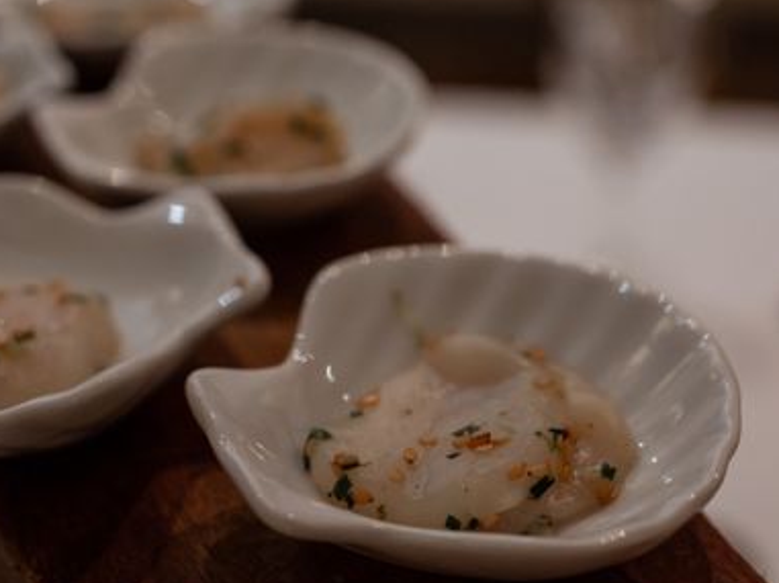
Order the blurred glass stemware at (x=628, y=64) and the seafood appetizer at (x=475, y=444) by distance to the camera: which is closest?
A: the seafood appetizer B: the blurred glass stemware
A
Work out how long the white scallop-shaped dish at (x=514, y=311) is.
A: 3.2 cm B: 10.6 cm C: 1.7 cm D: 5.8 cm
B
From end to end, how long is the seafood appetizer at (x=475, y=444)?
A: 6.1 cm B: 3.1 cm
A
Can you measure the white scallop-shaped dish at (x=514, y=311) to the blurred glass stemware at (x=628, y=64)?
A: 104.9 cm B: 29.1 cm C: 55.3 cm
C
